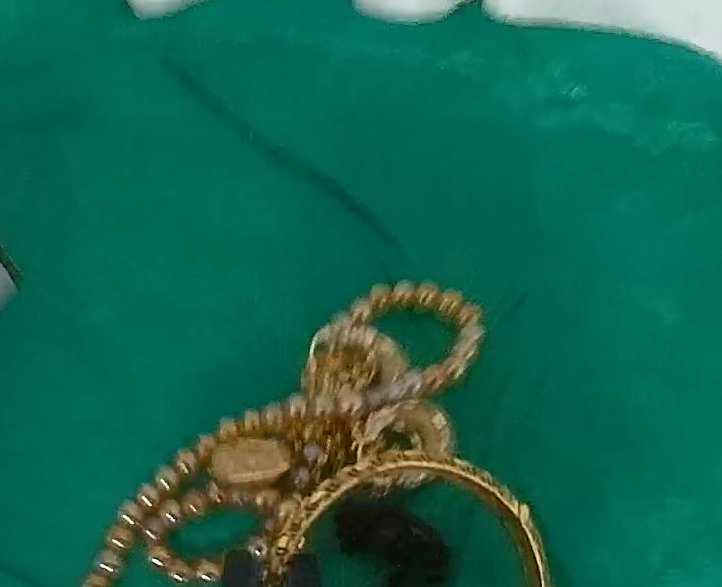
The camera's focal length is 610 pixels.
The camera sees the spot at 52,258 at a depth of 19.8 cm.
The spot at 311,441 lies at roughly 14.6 cm from the camera.
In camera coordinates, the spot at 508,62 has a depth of 26.1 cm.
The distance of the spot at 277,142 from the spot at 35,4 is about 25.2 cm.
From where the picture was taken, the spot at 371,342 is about 16.4 cm away.
